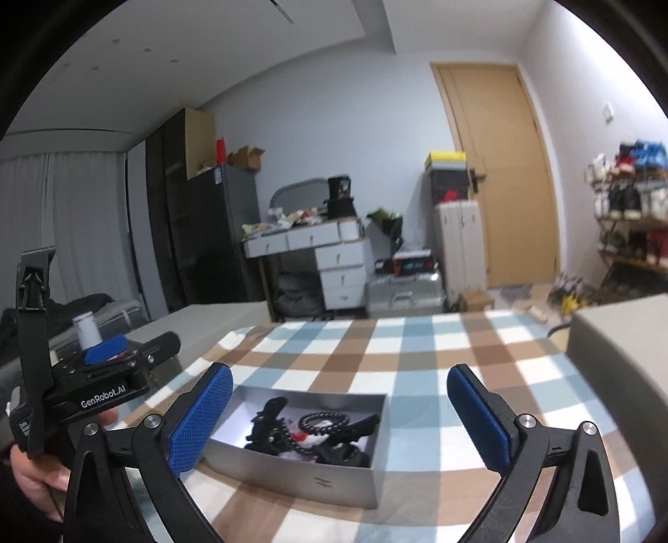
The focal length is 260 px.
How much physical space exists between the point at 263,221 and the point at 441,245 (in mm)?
1626

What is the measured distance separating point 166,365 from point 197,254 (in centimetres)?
192.0

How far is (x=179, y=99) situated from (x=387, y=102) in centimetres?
214.0

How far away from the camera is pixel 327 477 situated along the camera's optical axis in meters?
0.15

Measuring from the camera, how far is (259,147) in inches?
84.53

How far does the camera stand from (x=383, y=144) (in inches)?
73.37

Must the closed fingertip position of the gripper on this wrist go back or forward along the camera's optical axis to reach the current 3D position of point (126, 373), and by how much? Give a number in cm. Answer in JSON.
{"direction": "back", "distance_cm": 2.7}

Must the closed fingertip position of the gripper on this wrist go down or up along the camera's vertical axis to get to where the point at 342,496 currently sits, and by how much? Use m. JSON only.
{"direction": "down", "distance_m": 0.129}

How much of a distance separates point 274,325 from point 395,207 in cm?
165.4

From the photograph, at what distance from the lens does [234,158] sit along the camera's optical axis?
2.07m

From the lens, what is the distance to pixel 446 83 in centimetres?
155.7

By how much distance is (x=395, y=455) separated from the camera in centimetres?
21.4

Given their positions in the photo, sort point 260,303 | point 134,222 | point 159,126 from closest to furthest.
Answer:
1. point 260,303
2. point 159,126
3. point 134,222

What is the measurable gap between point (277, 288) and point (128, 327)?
124.4 cm

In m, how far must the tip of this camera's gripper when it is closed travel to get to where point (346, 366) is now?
0.30

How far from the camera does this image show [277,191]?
7.094 ft

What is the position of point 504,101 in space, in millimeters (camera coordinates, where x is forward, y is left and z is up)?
(1445, -1431, 1655)

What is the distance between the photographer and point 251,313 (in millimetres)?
692

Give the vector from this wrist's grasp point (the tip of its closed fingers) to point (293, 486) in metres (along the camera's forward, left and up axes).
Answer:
(0.041, 0.042, -0.131)

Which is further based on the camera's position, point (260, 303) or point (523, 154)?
point (523, 154)

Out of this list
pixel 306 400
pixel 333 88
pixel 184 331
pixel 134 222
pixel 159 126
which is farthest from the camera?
pixel 134 222

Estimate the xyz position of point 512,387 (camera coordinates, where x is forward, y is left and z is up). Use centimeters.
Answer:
(26.2, -22.2, -12.6)

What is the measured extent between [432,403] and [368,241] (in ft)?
5.64

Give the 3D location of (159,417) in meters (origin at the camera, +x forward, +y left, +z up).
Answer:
(0.061, 0.059, -0.042)

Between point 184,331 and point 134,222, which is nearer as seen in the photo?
point 184,331

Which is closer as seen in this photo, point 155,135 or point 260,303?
point 260,303

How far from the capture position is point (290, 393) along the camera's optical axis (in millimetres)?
257
